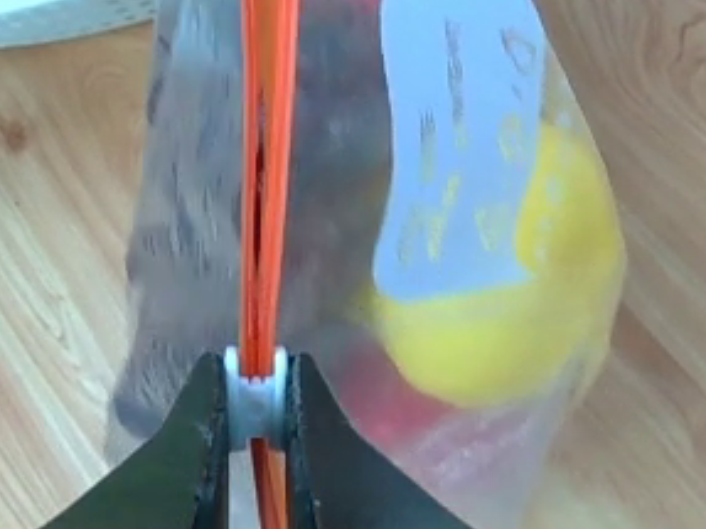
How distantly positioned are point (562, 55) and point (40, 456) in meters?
0.279

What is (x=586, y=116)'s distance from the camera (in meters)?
0.395

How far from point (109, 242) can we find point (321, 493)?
348 mm

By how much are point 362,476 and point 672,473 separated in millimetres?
299

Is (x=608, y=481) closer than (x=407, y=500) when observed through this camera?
No

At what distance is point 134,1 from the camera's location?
1.299 ft

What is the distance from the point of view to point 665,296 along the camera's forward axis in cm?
37.6

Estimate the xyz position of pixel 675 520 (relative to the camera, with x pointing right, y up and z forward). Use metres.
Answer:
(0.117, -0.093, 0.360)

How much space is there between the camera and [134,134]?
427 millimetres

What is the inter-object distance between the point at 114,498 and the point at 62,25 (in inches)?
14.22

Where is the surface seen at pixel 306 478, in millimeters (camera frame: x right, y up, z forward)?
(-5, -21, 93)

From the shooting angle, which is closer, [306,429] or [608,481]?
[306,429]

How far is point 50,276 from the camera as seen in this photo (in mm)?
420

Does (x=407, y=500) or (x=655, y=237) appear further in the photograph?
(x=655, y=237)

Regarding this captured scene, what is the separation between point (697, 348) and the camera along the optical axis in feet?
1.215

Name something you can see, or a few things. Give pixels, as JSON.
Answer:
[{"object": "yellow fruit", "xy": [498, 345]}]

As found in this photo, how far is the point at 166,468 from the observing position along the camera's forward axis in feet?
0.310

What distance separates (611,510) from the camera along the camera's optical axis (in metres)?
0.364
